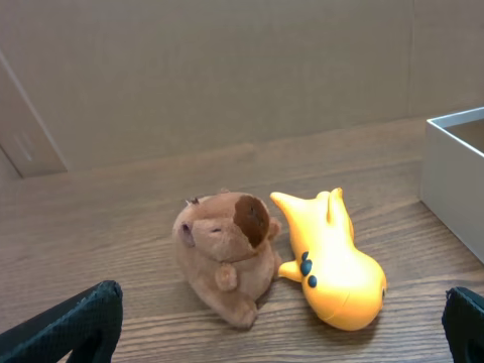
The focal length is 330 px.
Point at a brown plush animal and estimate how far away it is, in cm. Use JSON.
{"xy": [226, 228], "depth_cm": 24.6}
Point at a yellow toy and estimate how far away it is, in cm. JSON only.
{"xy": [338, 272], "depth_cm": 23.8}
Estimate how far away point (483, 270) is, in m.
0.291
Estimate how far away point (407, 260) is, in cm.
31.4
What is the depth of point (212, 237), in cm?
24.6
